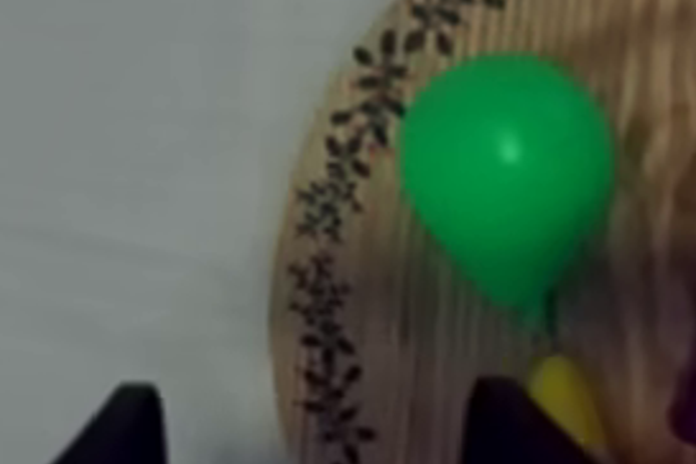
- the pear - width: 75 millimeters
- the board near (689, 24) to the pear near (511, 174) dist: 99 millimeters
